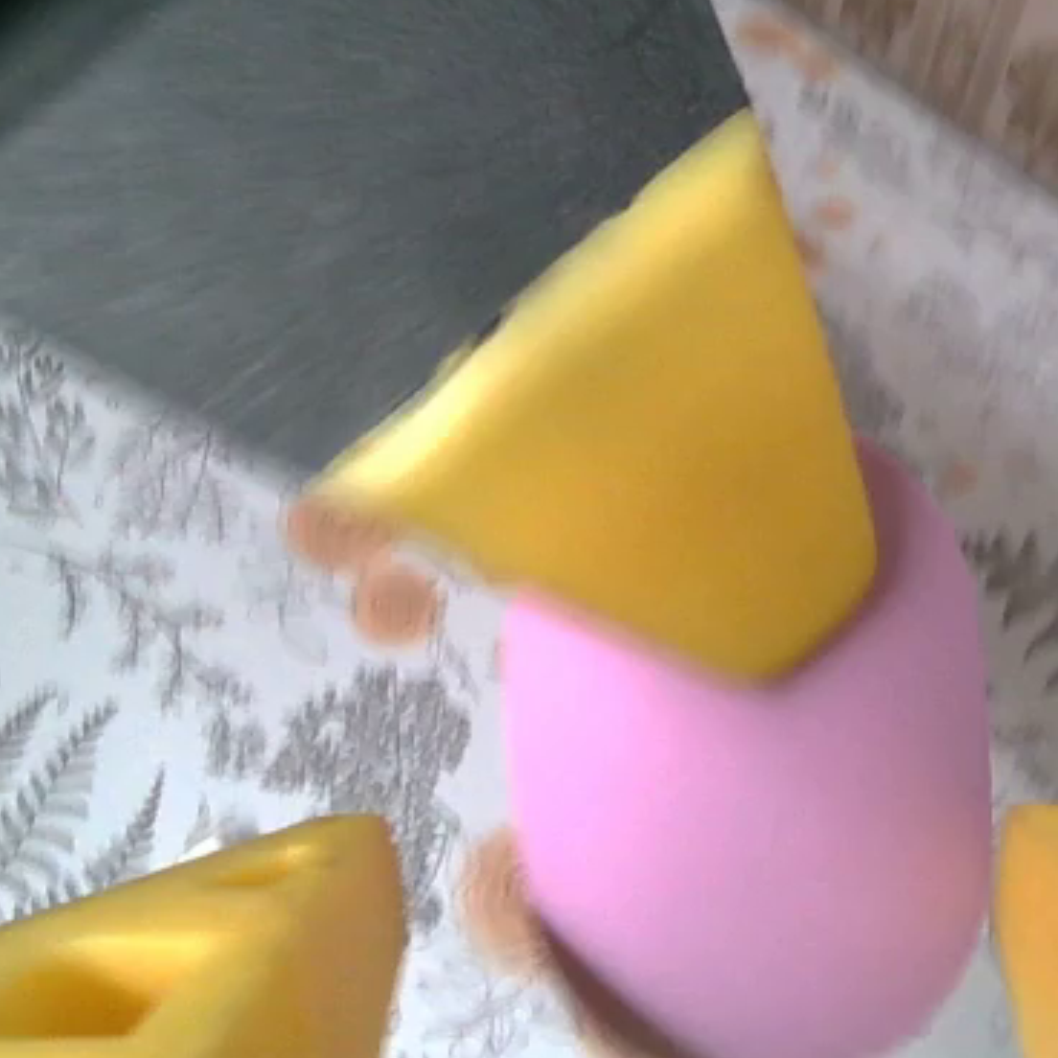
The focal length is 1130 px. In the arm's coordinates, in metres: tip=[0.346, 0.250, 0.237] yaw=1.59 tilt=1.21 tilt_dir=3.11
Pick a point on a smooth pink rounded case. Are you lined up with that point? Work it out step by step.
Smooth pink rounded case: pixel (757, 855)
Spot straight below the gripper: (701, 863)
Error right in the image ≈ 0.004 m
Error up in the image ≈ -0.001 m
Image right, in the arm's axes = (cos(yaw), sin(yaw)) = (cos(1.59), sin(1.59)) = (-0.019, 1.000)
Image up, in the arm's axes = (-sin(yaw), cos(yaw)) = (-1.000, -0.019)
Move = error right × image right + error up × image up = 0.004 × (-0.019, 1.000) + (-0.001) × (-1.000, -0.019) = (0.001, 0.004) m
Goal = tip + move = (0.346, 0.250) + (0.001, 0.004) = (0.347, 0.254) m
Distance to move = √(0.001² + 0.004²) = 0.004 m
Lined up (within 0.02 m)? 0.004 < 0.02, so yes
